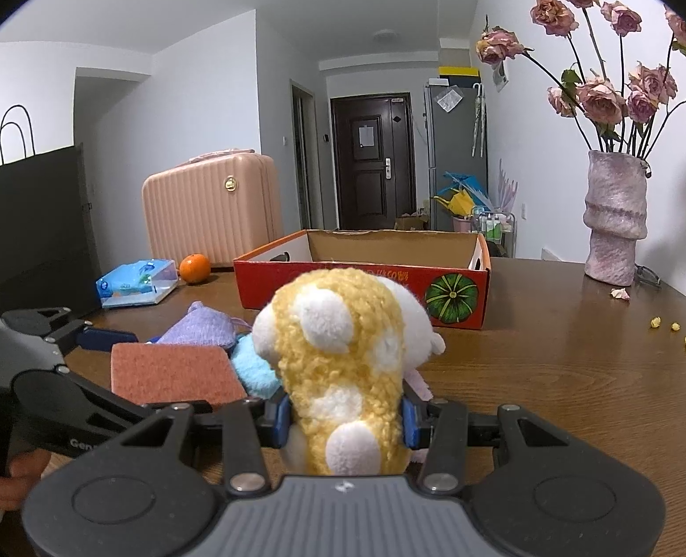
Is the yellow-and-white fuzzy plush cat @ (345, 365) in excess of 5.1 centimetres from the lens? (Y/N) Y
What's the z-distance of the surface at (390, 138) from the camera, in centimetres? 445.3 centimetres
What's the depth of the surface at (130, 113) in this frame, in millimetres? 2832 millimetres
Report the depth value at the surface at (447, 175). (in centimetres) 262.9 centimetres
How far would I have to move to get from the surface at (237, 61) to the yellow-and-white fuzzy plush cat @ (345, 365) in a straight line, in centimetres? 326.4 centimetres
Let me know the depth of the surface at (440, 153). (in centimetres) 277.8 centimetres
